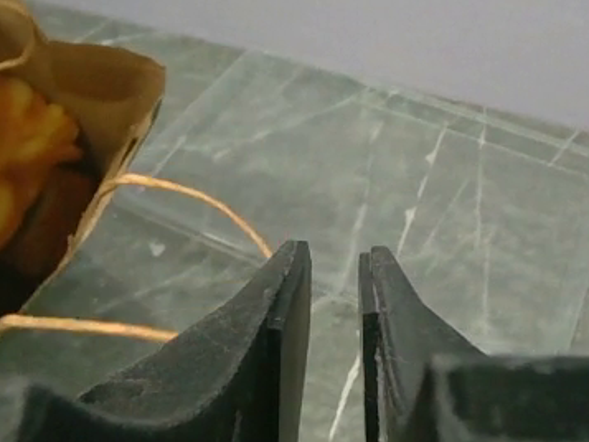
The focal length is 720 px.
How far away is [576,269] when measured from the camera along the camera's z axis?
21.91 inches

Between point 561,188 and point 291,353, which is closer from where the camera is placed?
point 291,353

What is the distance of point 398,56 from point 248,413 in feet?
2.153

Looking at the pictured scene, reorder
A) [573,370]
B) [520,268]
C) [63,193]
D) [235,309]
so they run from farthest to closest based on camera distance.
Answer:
1. [520,268]
2. [63,193]
3. [235,309]
4. [573,370]

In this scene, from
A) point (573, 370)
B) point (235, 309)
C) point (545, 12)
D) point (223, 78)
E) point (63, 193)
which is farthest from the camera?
point (223, 78)

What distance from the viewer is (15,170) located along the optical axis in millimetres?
422

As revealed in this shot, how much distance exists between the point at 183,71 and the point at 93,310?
29.2cm

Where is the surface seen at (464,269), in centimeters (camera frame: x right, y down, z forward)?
(13.6, 3.8, 56.1)

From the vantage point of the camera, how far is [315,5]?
0.698m

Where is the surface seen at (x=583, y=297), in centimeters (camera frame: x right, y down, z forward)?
(22.4, 6.0, 54.0)

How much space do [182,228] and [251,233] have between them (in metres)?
0.057

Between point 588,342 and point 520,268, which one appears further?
point 520,268

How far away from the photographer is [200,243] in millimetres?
585

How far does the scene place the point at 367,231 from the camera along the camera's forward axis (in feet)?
1.928

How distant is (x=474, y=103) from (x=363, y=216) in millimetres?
192

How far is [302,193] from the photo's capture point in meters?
0.618

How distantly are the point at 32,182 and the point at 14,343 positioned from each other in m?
0.153

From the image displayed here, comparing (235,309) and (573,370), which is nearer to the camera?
(573,370)

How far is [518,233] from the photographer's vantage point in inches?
23.00

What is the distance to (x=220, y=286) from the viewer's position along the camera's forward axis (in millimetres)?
556

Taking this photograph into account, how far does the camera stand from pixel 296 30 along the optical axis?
72.5 centimetres

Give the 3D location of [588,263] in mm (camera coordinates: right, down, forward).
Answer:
(238, 34, 561)

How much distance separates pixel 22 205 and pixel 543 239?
0.393m
